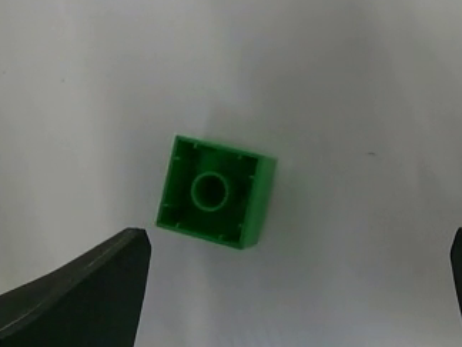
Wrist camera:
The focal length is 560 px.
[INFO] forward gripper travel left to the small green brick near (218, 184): 1.5 in
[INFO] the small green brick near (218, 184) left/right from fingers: left by 1.1 in
